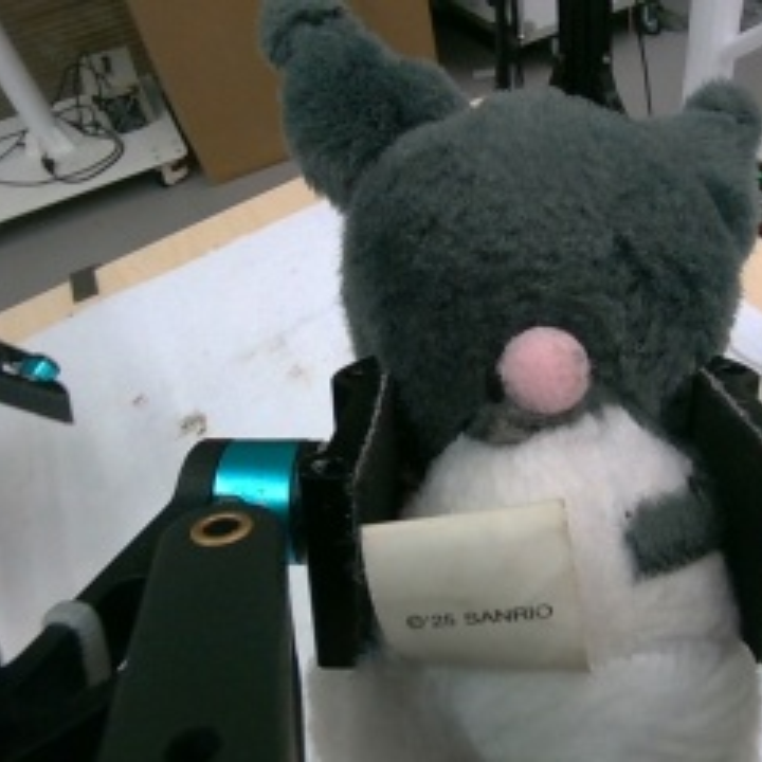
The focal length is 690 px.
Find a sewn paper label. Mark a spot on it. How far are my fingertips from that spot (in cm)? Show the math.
Where the fingertips would meet: at (520, 420), depth ≈ 11.2 cm
Sewn paper label: at (474, 585), depth ≈ 6.8 cm
Forward = object depth − fingertip depth = 6.8 − 11.2 = -4.4 cm
Right of the fingertips ≈ -0.8 cm
Down from the fingertips ≈ 1.4 cm
Straight-line distance = √(forward² + right² + down²) = √((-4.4)² + (-0.8)² + 1.4²) = 4.7 cm
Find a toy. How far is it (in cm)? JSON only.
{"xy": [554, 217], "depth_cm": 7.9}
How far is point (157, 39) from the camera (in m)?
1.682
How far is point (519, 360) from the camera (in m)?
0.076
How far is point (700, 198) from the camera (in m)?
0.085
